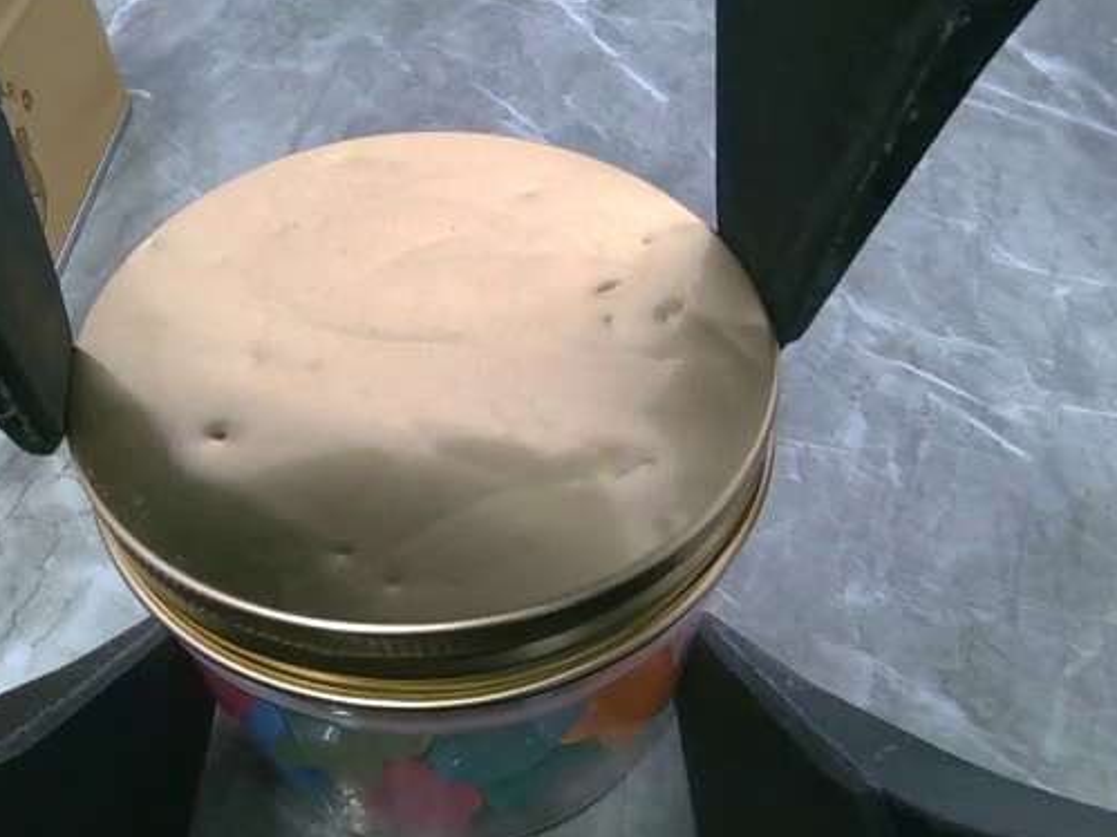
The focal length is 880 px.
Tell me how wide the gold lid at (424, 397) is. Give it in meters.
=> About 0.076 meters, judging by the image.
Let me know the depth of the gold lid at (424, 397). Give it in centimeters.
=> 9.5 centimeters.
